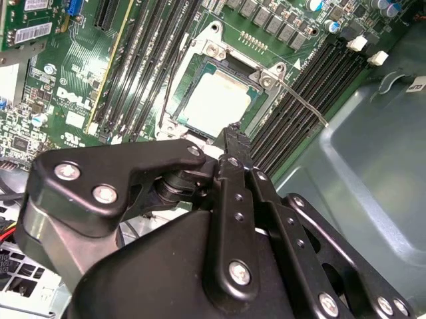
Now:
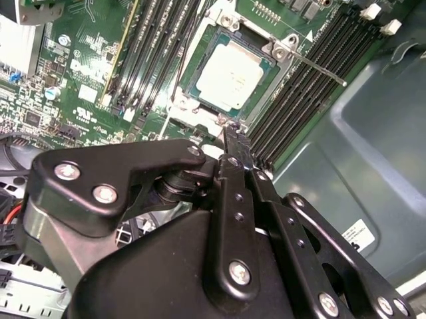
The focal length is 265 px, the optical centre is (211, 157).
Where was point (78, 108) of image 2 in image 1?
[66, 133]
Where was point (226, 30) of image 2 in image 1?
[213, 59]
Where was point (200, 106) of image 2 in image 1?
[188, 132]
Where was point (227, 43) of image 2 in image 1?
[214, 72]
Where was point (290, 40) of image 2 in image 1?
[278, 68]
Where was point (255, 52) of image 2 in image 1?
[243, 80]
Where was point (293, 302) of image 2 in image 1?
on the gripper
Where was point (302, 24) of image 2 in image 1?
[290, 52]
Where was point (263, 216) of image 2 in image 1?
on the gripper
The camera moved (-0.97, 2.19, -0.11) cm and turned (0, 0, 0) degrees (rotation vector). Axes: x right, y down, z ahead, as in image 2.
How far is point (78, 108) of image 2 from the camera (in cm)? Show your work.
Same point in image 1: (66, 133)
Lens distortion: small
Corrected for the turn = (66, 133) rotated by (0, 0, 0) degrees = (66, 133)
Disparity in y = 133 − 108 = 25 px
Pixels from centre = 133 − 157 = -24 px
Depth = (focal length × move down − pixels from centre × move ahead) ÷ disparity = (265 × 2.19 − (-24) × (-0.11)) ÷ 25 = (580.35 − 2.64) ÷ 25 = 577.71 ÷ 25 = 23.1 cm
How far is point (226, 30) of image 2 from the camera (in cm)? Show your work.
Same point in image 1: (213, 59)
Lens distortion: small
Corrected for the turn = (213, 59) rotated by (0, 0, 0) degrees = (213, 59)
Disparity in y = 59 − 30 = 29 px
Pixels from centre = 59 − 157 = -98 px
Depth = (focal length × move down − pixels from centre × move ahead) ÷ disparity = (265 × 2.19 − (-98) × (-0.11)) ÷ 29 = (580.35 − 10.78) ÷ 29 = 569.57 ÷ 29 = 19.6 cm
